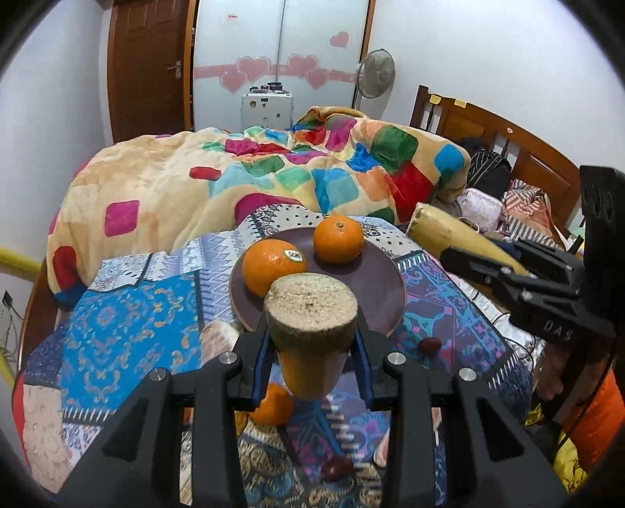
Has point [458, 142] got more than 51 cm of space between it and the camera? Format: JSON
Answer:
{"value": true}
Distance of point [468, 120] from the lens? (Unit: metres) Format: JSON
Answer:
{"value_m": 1.044}
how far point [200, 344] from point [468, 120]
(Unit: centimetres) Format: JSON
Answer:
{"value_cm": 158.6}
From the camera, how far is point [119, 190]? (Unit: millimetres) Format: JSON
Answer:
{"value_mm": 416}
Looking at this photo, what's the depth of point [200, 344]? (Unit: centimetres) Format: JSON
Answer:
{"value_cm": 20.2}
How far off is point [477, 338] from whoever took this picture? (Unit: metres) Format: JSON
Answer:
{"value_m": 0.227}
